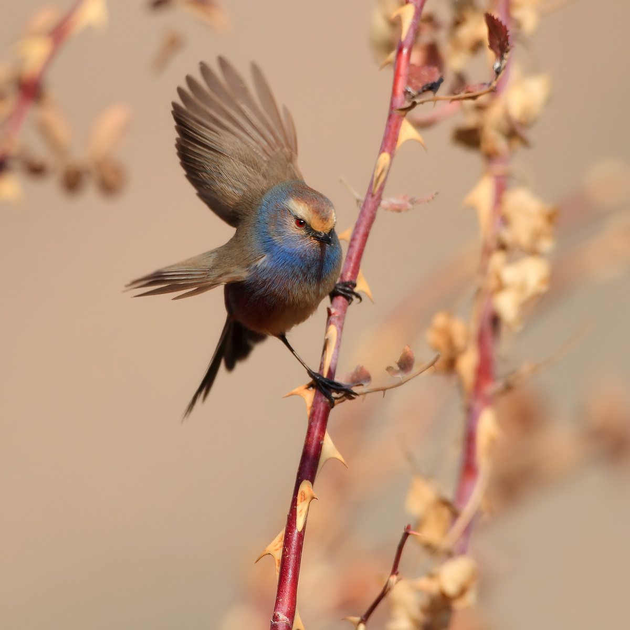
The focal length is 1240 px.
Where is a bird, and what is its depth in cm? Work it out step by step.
Position in the image: (261, 218)
Edge pixels: (220, 56), (331, 402)
Span in the image = sqrt((331 - 220)**2 + (402 - 56)**2) = 363 px
Real span ~ 10.0 cm
Distance = focal length * real span / span in the image = 1240 * 10.0 / 363 = 34.2 cm
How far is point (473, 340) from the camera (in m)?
0.267
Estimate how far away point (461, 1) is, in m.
0.270
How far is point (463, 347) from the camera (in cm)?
26.4
